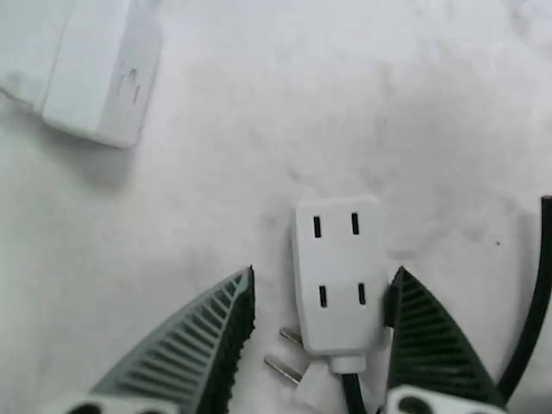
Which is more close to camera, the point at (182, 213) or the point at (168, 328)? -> The point at (168, 328).
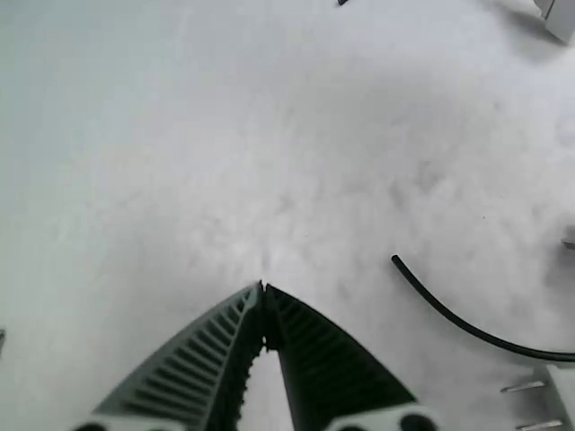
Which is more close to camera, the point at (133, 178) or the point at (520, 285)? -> The point at (520, 285).
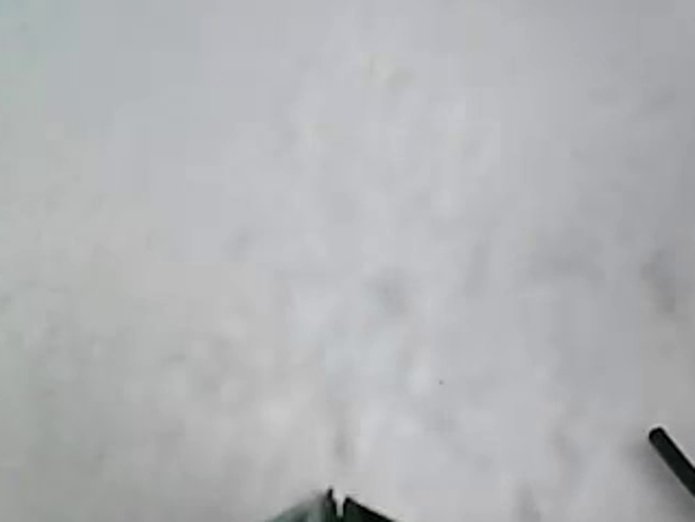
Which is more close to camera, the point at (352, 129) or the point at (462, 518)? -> The point at (462, 518).
